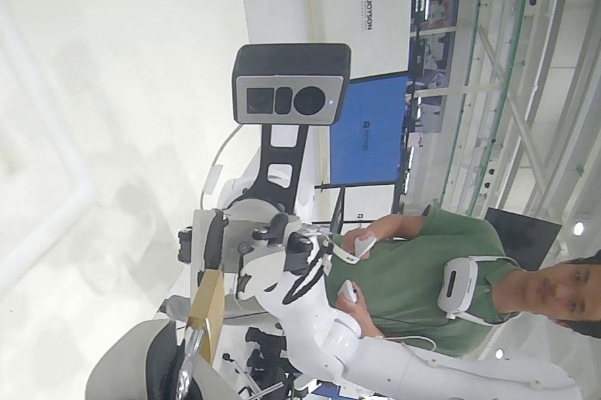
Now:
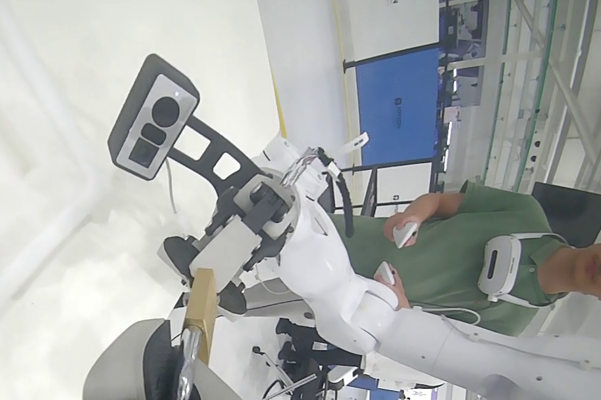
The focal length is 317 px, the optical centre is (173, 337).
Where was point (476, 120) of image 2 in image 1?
[437, 146]
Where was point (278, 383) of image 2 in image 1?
[246, 390]
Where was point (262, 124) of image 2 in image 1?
[246, 138]
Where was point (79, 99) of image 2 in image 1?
[69, 101]
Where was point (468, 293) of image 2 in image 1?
[428, 310]
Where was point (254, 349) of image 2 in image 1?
[224, 355]
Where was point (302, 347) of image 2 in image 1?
[270, 355]
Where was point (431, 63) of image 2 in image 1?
[399, 90]
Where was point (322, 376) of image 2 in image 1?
[288, 384]
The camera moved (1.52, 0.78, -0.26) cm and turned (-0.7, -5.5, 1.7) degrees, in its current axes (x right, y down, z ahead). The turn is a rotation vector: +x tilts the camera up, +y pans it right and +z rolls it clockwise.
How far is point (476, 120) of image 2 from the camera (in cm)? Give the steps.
In image 1: (437, 146)
Lens distortion: too large to triangulate
Depth ≈ 356.0 cm
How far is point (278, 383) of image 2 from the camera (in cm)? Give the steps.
In image 1: (246, 390)
Lens distortion: small
Without the rotation = (246, 390) rotated by (0.7, 5.5, -1.7) degrees = (280, 385)
Shift in x = 280 - 278 = 2 px, too small to triangulate
Depth ≈ 277.4 cm
